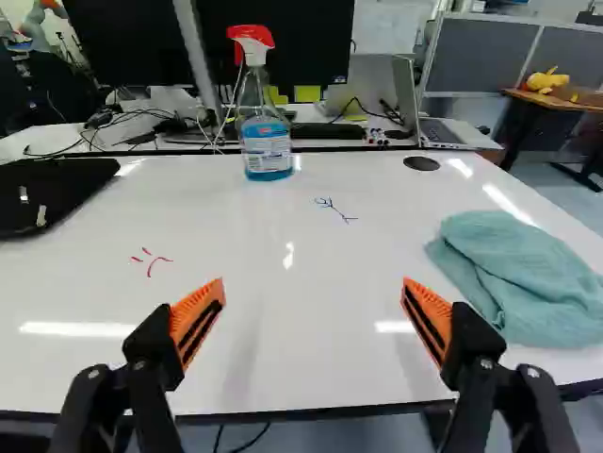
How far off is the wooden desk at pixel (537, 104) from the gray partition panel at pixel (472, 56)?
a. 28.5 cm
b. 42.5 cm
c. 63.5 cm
c
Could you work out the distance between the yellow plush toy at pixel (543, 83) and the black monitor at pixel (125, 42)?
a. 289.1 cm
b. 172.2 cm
a
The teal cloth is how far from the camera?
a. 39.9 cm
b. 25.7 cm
b
